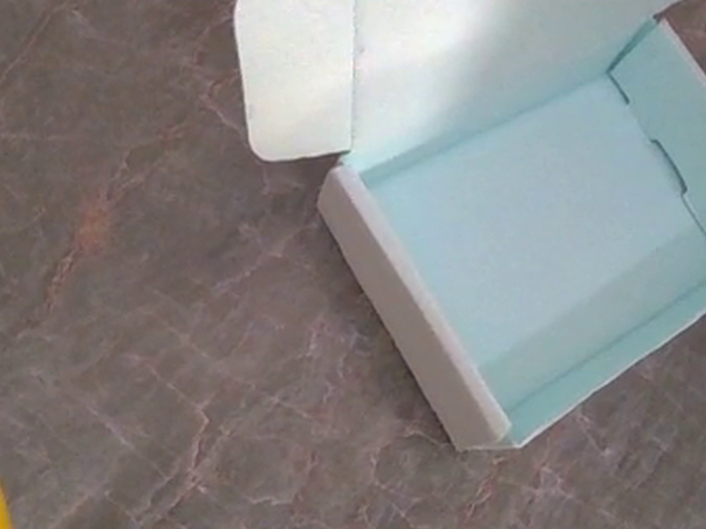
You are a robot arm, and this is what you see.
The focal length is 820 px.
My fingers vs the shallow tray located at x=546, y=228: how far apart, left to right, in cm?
5.3 centimeters to the right.
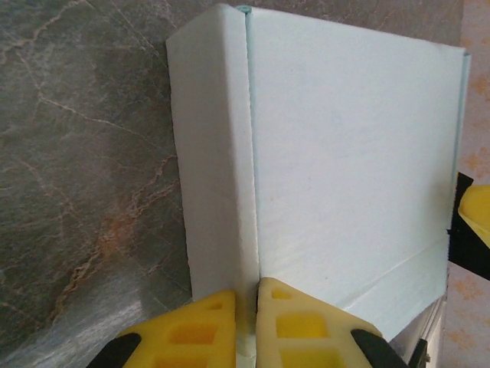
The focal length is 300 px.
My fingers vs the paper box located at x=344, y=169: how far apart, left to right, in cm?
3.6 centimeters to the right.
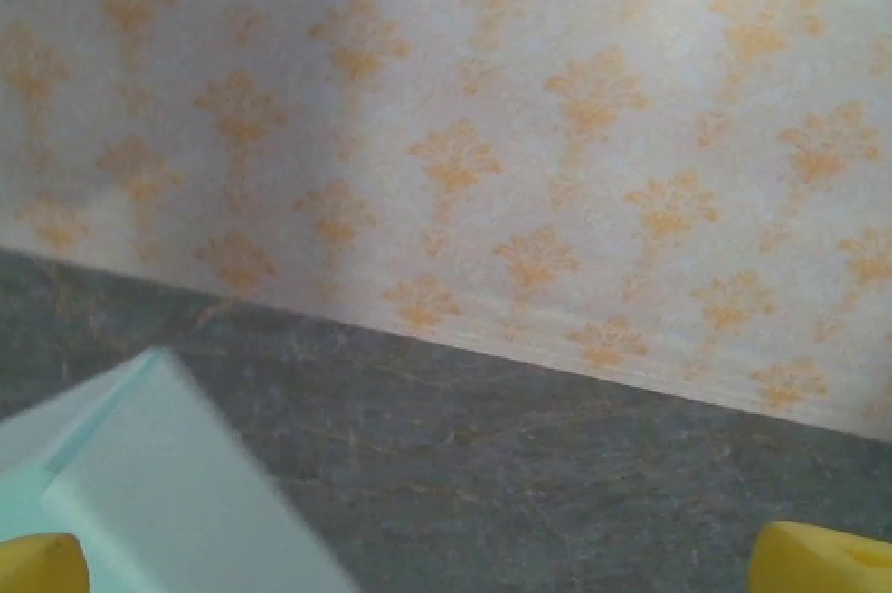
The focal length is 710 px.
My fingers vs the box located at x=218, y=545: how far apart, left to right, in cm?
4.1 centimeters to the left.
